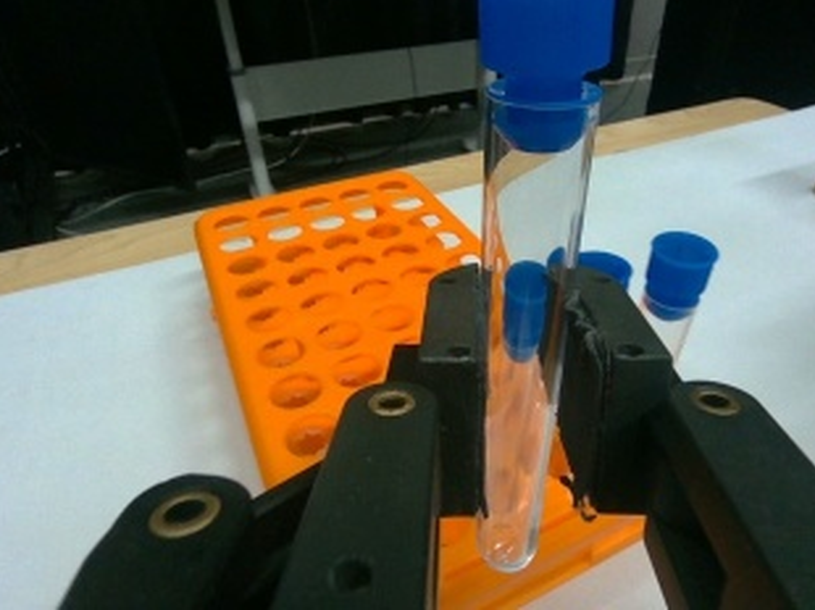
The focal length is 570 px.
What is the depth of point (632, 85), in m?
2.65
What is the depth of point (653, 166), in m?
0.47
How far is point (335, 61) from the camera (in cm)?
161.8
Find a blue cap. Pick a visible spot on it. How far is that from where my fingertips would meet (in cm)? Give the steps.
Where the fingertips would meet: at (514, 333), depth ≈ 11.4 cm
Blue cap: at (684, 253), depth ≈ 14.2 cm
Ahead = object depth − fingertip depth = 14.2 − 11.4 = 2.8 cm
Right of the fingertips ≈ 4.5 cm
Down from the fingertips ≈ -1.8 cm
Distance = √(ahead² + right² + down²) = √(2.8² + 4.5² + (-1.8)²) = 5.6 cm
